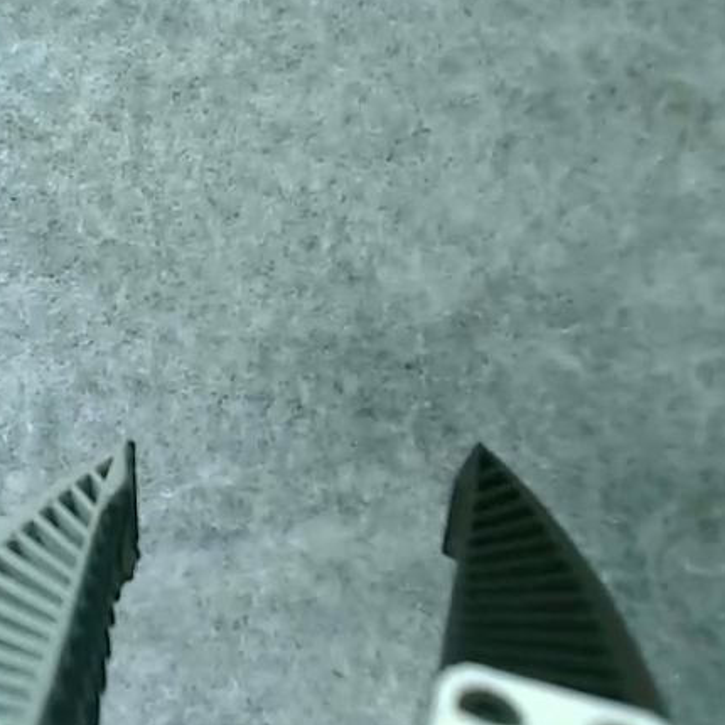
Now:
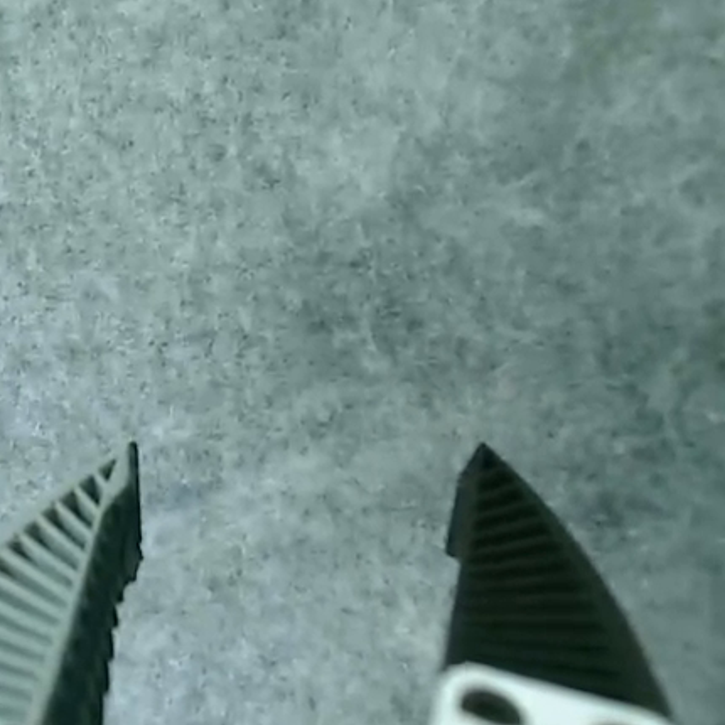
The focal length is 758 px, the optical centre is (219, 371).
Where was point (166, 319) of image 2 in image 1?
[231, 375]
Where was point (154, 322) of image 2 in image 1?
[220, 376]
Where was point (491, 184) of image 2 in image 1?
[540, 326]
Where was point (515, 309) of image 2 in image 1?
[539, 437]
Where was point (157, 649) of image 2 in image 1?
[152, 674]
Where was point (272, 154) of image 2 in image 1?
[358, 255]
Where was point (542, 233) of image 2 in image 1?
[575, 377]
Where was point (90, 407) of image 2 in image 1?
[142, 437]
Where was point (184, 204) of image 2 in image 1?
[271, 279]
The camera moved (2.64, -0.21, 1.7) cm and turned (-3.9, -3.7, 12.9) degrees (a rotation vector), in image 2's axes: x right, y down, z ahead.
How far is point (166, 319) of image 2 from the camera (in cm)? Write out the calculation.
Match in image 1: (231, 375)
Lens distortion: small
With the camera's turn undone = (231, 375) rotated by (3.9, 3.7, -12.9) degrees = (275, 315)
Shift in x = 275 − 166 = 109 px
Pixels from centre = 275 − 219 = 56 px
Depth = (focal length × move right − pixels from centre × move ahead) ÷ shift = (758 × 2.64 − 56 × 1.7) ÷ 109 = (2001.12 − 95.2) ÷ 109 = 1905.92 ÷ 109 = 17.5 cm
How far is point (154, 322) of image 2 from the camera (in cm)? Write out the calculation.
Match in image 1: (220, 376)
Lens distortion: small
With the camera's turn undone = (220, 376) rotated by (3.9, 3.7, -12.9) degrees = (264, 319)
Shift in x = 264 − 154 = 110 px
Pixels from centre = 264 − 219 = 45 px
Depth = (focal length × move right − pixels from centre × move ahead) ÷ shift = (758 × 2.64 − 45 × 1.7) ÷ 110 = (2001.12 − 76.5) ÷ 110 = 1924.62 ÷ 110 = 17.5 cm
